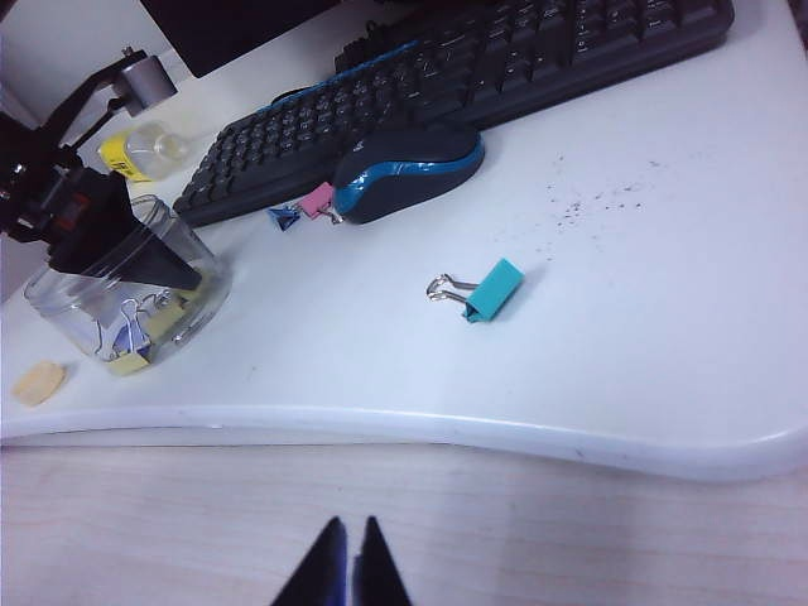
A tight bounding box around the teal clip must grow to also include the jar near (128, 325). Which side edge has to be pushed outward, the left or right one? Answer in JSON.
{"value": "left"}

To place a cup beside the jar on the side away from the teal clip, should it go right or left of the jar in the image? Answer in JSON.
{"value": "left"}

